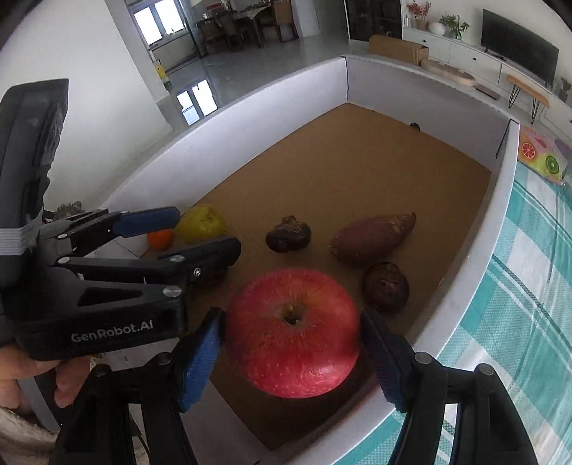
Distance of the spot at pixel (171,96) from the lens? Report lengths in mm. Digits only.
2454

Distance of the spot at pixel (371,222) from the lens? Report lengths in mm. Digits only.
200

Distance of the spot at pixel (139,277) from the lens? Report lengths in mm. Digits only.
87

